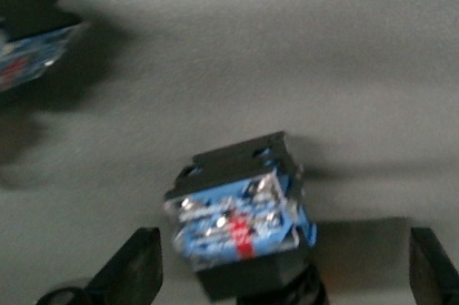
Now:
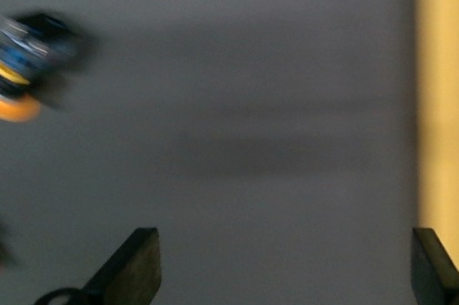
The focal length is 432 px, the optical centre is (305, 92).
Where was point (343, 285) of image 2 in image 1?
out of view
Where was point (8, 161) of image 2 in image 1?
out of view
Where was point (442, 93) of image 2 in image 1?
out of view
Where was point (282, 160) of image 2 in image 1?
out of view
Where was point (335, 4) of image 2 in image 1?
out of view
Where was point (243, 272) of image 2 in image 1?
out of view
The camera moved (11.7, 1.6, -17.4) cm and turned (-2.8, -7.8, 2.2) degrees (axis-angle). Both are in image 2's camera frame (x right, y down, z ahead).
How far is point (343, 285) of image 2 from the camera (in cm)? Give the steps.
In image 1: out of view, so can't triangulate
Estimated depth: about 37.1 cm
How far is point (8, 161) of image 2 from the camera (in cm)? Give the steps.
In image 1: out of view, so can't triangulate
Estimated depth: about 36.9 cm
